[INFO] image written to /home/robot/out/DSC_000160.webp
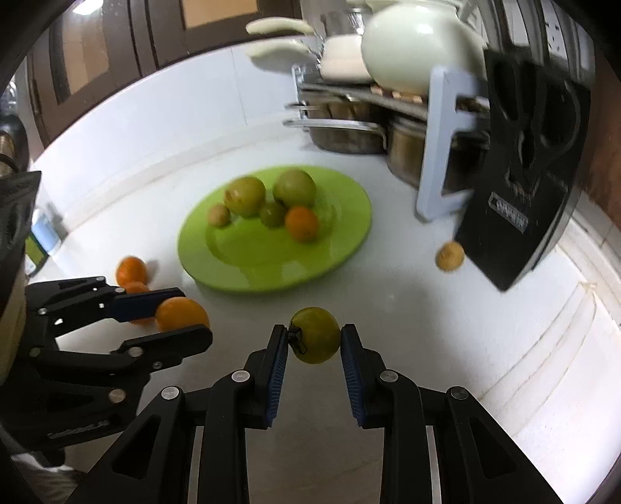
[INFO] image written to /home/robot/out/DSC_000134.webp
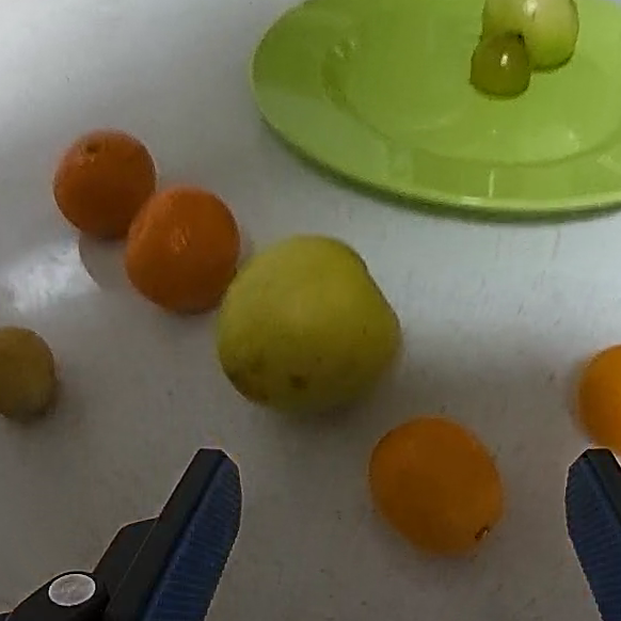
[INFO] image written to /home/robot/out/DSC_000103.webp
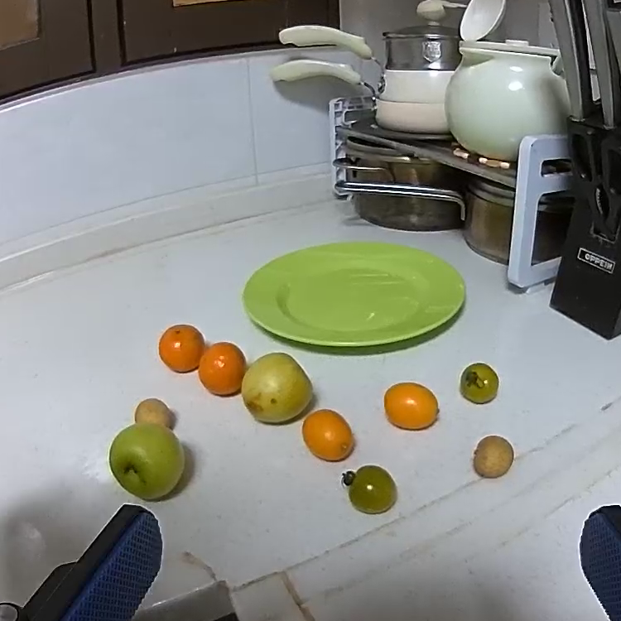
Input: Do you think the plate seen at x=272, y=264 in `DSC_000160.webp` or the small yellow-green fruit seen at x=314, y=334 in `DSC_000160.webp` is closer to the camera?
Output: The small yellow-green fruit.
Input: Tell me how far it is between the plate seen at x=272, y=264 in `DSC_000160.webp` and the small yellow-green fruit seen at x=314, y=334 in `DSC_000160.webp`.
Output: 11.9 centimetres.
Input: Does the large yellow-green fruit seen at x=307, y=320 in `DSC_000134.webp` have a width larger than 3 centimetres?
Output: Yep.
